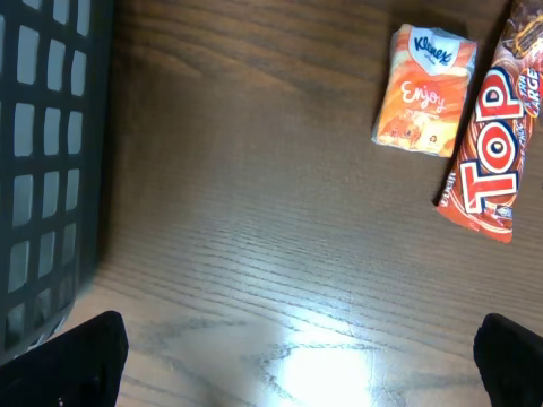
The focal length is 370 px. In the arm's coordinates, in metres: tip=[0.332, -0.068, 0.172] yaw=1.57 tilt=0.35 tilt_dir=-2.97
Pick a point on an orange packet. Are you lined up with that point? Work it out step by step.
Orange packet: pixel (432, 54)
Spot straight below the gripper: (311, 221)
Error right in the picture ≈ 0.073 m
Error up in the picture ≈ 0.110 m
Picture right, in the arm's axes = (cos(yaw), sin(yaw)) = (cos(1.57), sin(1.57)) = (0.001, 1.000)
Picture up, in the arm's axes = (-sin(yaw), cos(yaw)) = (-1.000, 0.001)
Move = error right · picture right + error up · picture up = 0.073 · (0.001, 1.000) + 0.110 · (-1.000, 0.001) = (-0.110, 0.073) m
New position = tip + move = (0.332, -0.068) + (-0.110, 0.073) = (0.222, 0.005) m
Distance to move = √((-0.110)² + 0.073²) = 0.132 m
Lined up (within 0.02 m)? 0.132 ≥ 0.02, so no
